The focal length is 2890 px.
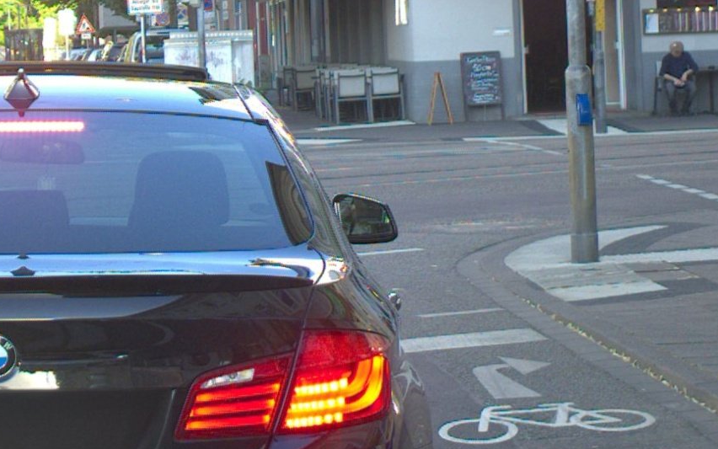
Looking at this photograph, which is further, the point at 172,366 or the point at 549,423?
the point at 549,423

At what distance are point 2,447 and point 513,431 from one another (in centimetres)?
557

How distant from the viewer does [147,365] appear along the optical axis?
5638 millimetres

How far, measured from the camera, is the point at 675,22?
155ft

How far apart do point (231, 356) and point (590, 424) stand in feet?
18.4

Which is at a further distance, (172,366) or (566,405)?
(566,405)

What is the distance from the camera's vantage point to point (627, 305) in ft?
51.3

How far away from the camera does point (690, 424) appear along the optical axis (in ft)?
35.9

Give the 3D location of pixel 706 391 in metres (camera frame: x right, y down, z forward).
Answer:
(1.40, 0.66, 11.76)

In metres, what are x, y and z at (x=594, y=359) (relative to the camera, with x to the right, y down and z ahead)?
(1.07, 0.61, 13.29)

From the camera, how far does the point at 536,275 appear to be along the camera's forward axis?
1762cm

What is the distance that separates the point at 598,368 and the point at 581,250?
647cm

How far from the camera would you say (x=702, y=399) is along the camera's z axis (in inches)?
461

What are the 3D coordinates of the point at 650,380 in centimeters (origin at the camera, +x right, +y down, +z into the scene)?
(124, 66, 1243)

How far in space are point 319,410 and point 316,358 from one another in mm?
107

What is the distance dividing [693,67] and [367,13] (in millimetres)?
15014

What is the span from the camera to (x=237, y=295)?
569 centimetres

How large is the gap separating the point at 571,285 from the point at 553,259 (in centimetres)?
214

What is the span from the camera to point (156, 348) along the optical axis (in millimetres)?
5595

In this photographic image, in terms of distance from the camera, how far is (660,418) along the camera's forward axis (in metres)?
11.1
